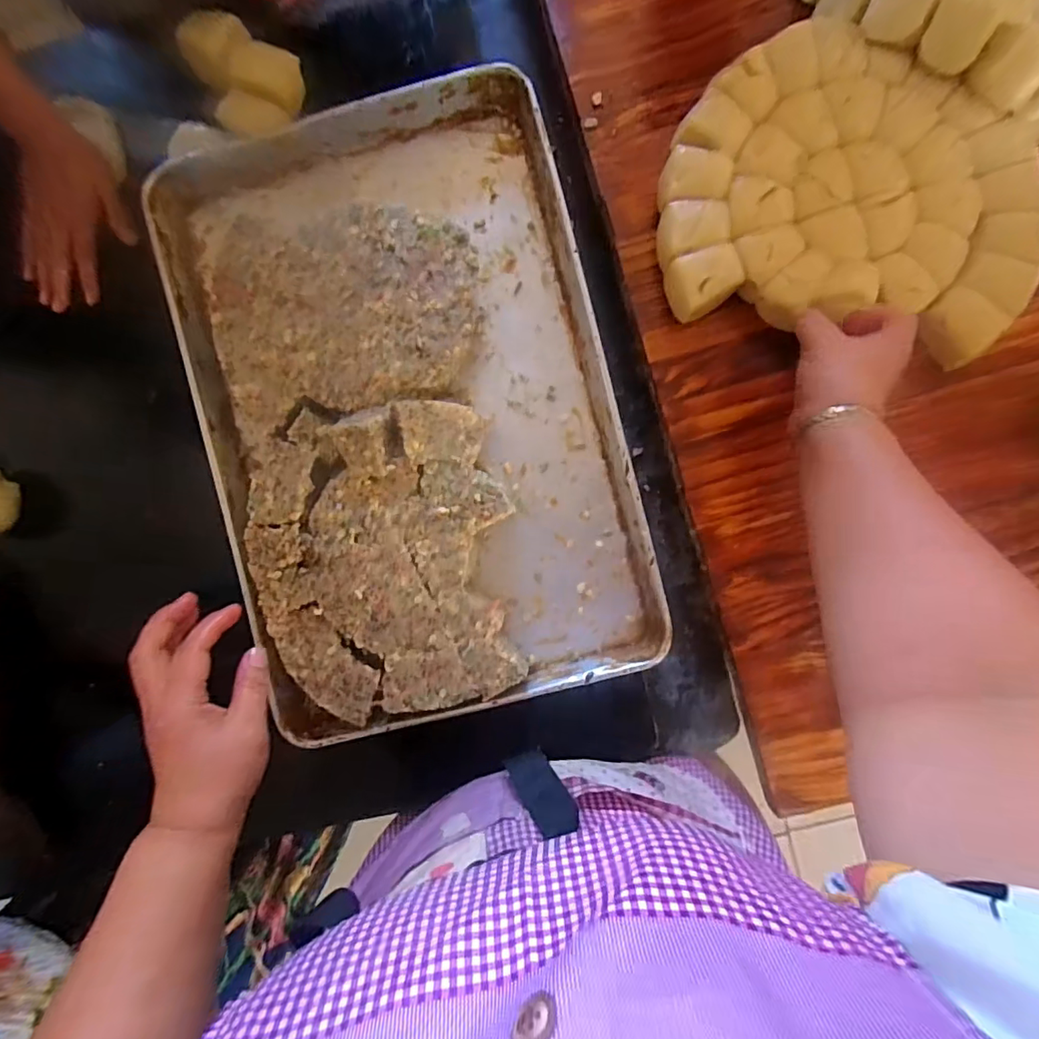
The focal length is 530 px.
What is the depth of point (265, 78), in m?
0.53
